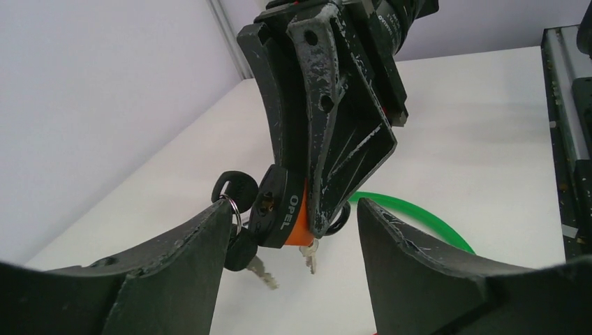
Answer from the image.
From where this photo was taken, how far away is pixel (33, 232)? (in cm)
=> ~51.1 cm.
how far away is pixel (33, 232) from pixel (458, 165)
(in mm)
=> ~678 mm.
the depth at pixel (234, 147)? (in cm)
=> ~58.4 cm.
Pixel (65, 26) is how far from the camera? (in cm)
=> ~52.9 cm.
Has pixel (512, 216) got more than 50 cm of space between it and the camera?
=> No.
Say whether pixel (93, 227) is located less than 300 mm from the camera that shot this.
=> No.
